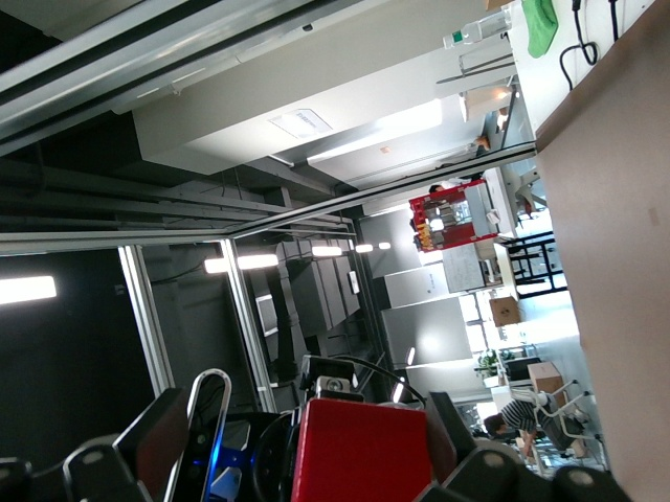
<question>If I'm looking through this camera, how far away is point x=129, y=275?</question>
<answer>roughly 110.6 cm</answer>
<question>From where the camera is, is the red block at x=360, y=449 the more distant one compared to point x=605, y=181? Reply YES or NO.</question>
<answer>NO</answer>
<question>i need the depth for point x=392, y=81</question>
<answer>roughly 288.3 cm</answer>
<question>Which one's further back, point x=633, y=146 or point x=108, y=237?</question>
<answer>point x=108, y=237</answer>
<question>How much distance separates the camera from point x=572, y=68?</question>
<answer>roughly 85.7 cm</answer>
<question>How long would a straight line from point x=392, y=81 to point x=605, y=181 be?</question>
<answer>roughly 233.7 cm</answer>
